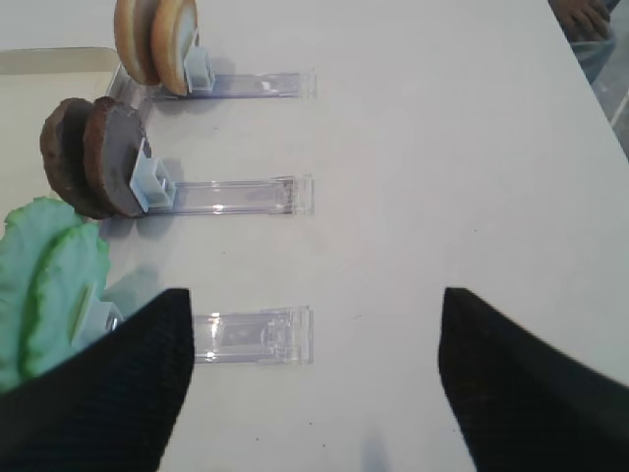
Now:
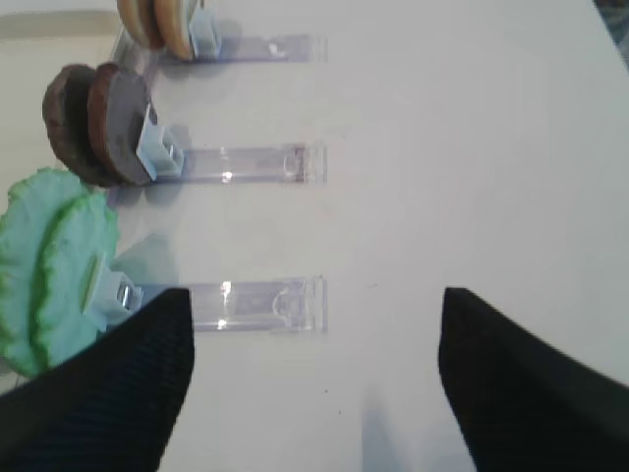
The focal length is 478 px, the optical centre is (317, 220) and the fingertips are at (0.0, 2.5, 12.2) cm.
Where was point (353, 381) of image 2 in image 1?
[340, 411]
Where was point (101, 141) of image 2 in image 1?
[96, 172]
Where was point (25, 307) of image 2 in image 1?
[15, 333]
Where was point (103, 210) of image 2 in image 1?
[96, 240]
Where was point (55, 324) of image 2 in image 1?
[44, 351]
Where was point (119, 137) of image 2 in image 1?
[113, 169]
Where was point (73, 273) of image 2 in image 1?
[63, 302]
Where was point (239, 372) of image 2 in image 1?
[226, 404]
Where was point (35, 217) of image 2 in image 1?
[30, 244]
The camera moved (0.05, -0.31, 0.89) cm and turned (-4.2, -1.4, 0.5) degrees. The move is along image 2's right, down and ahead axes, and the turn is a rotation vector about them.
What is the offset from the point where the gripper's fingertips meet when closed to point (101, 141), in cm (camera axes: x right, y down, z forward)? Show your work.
In image 1: (96, 172)
Lens distortion: small
With the camera's turn undone = (96, 172) rotated by (4.2, 1.4, -0.5) degrees = (107, 139)
Shift in x = 107 - 101 = 6 px, too small to triangulate
Depth by eye ~ 31.7 cm
Right of the camera ~ -14.1 cm
Down from the camera ~ -5.2 cm
Offset = (right, down, depth) - fingertips = (-14.1, -5.2, 31.7) - (0.0, 2.5, 12.2) = (-14.1, -7.7, 19.5) cm
Would closing now pinch that exact spot? no
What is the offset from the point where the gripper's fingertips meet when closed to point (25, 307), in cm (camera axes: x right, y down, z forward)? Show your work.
In image 1: (15, 333)
Lens distortion: small, but there's too little parallax to triangulate reliably
Depth by eye ~ 23.0 cm
Right of the camera ~ -13.9 cm
Down from the camera ~ 4.1 cm
Offset = (right, down, depth) - fingertips = (-13.9, 4.1, 23.0) - (0.0, 2.5, 12.2) = (-13.9, 1.6, 10.8) cm
Would closing now pinch that exact spot? no
